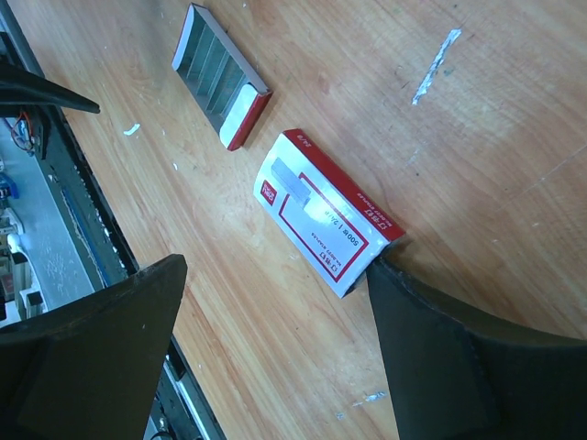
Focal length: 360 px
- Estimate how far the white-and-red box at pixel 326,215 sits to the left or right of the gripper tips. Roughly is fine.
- right 2 cm
